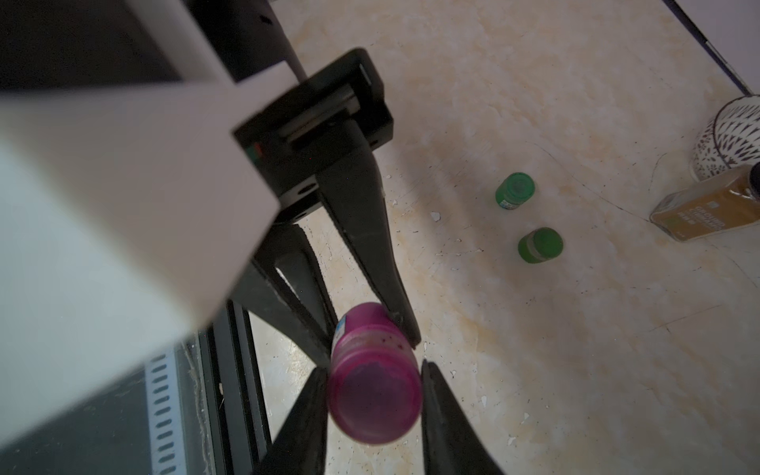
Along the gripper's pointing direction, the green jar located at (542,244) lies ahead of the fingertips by 19 centimeters.
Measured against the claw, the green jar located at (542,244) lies right.
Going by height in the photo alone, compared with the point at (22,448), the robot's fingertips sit higher.
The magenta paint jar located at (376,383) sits 9 centimeters from the camera.
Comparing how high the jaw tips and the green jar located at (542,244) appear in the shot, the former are lower.
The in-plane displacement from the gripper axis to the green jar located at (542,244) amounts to 18 centimeters to the right and 6 centimeters down.
